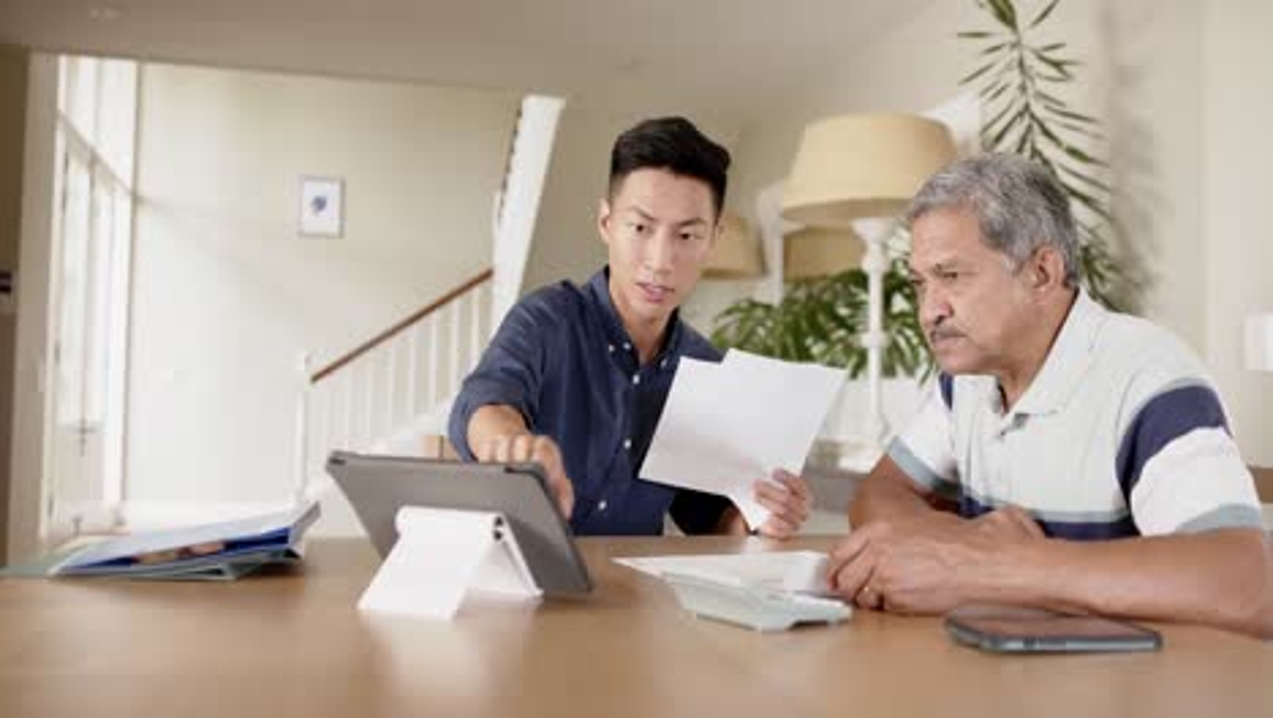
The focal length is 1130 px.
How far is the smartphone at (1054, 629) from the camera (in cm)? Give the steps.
Edge pixels: (944, 625), (1162, 640)
Real span across the view ~ 16.4 cm
Apparent span = sqrt((1162 - 944)**2 + (640 - 625)**2) = 219 px
Distance from the camera = focal length * real span / apparent span = 1130 * 16.4 / 219 = 84.6 cm
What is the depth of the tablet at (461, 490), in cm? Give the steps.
Edge pixels: (326, 462), (591, 590)
Real span across the view ~ 26.8 cm
Apparent span = sqrt((591 - 326)**2 + (590 - 462)**2) = 294 px
Distance from the camera = focal length * real span / apparent span = 1130 * 26.8 / 294 = 103.0 cm
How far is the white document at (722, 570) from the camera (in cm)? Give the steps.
Edge pixels: (615, 561), (826, 561)
Real span across the view ~ 22.5 cm
Apparent span = 826 - 615 = 211 px
Distance from the camera = focal length * real span / apparent span = 1130 * 22.5 / 211 = 120.5 cm
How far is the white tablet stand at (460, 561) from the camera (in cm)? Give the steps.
Edge pixels: (370, 581), (541, 595)
Real span across the view ~ 15.4 cm
Apparent span = sqrt((541 - 370)**2 + (595 - 581)**2) = 172 px
Distance from the camera = focal length * real span / apparent span = 1130 * 15.4 / 172 = 101.2 cm
